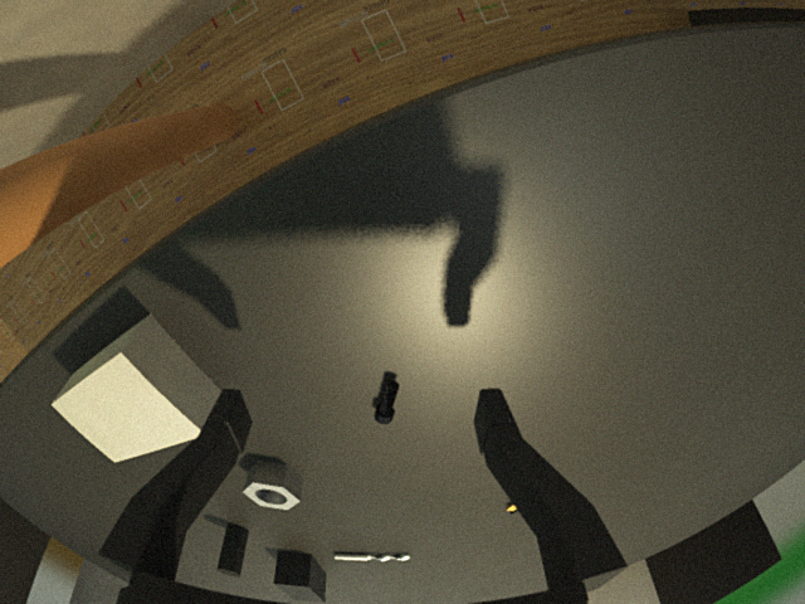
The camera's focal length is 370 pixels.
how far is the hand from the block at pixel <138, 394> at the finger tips ~10.2 cm
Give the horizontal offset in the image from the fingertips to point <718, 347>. Right 21.4 cm
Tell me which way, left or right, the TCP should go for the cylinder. Left
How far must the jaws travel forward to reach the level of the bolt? ~2.8 cm
